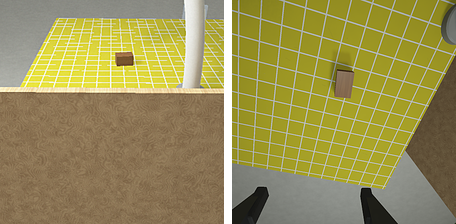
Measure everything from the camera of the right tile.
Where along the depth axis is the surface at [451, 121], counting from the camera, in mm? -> ~625 mm
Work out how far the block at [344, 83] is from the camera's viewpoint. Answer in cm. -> ~33.5 cm
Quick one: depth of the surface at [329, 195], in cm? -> ~140.6 cm
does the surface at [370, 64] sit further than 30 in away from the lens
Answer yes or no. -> No
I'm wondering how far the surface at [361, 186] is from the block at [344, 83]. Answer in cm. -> ~132.5 cm
